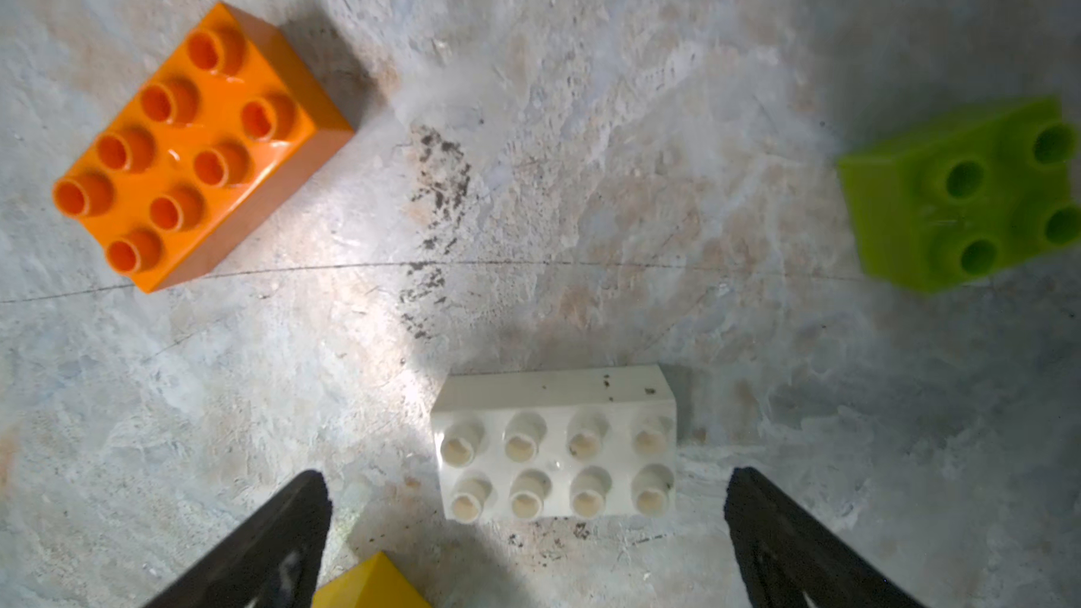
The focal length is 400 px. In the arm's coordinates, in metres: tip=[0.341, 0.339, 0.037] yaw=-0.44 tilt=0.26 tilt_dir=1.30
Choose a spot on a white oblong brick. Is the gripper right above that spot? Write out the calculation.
White oblong brick: at (556, 448)
Going straight down, the gripper lands at: (525, 458)
Offset right in the picture ≈ 0.009 m
Offset up in the picture ≈ 0.002 m
Picture right, in the arm's axes = (cos(yaw), sin(yaw)) = (cos(-0.44), sin(-0.44)) = (0.905, -0.426)
Picture up, in the arm's axes = (-sin(yaw), cos(yaw)) = (0.426, 0.905)
Move = offset right × picture right + offset up × picture up = 0.009 × (0.905, -0.426) + 0.002 × (0.426, 0.905) = (0.009, -0.002) m
Target = tip + move = (0.341, 0.339) + (0.009, -0.002) = (0.350, 0.337) m
Length of the move = √(0.009² + (-0.002)²) = 0.009 m
Lined up (within 0.02 m)? 0.009 < 0.02, so yes
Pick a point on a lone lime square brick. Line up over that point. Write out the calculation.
Lone lime square brick: at (964, 195)
Going straight down, the gripper lands at: (525, 458)
Offset right in the picture ≈ 0.091 m
Offset up in the picture ≈ 0.066 m
Picture right, in the arm's axes = (cos(yaw), sin(yaw)) = (cos(-0.44), sin(-0.44)) = (0.905, -0.426)
Picture up, in the arm's axes = (-sin(yaw), cos(yaw)) = (0.426, 0.905)
Move = offset right × picture right + offset up × picture up = 0.091 × (0.905, -0.426) + 0.066 × (0.426, 0.905) = (0.110, 0.021) m
Target = tip + move = (0.341, 0.339) + (0.110, 0.021) = (0.451, 0.360) m
Length of the move = √(0.110² + 0.021²) = 0.112 m
Already lined up (within 0.02 m)? 0.112 ≥ 0.02, so no
